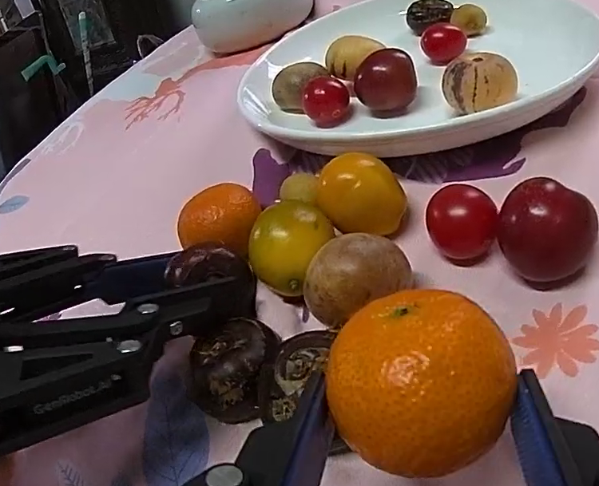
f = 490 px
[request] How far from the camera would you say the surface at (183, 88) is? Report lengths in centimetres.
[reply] Estimated at 47.8 centimetres.
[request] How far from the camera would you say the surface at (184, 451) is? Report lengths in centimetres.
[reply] Estimated at 18.6 centimetres.
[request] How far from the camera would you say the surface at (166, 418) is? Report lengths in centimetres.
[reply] Estimated at 20.1 centimetres.
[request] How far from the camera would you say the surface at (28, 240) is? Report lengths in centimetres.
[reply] Estimated at 37.4 centimetres.
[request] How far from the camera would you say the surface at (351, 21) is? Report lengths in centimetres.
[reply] Estimated at 40.4 centimetres.
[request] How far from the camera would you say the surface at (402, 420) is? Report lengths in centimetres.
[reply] Estimated at 9.4 centimetres.
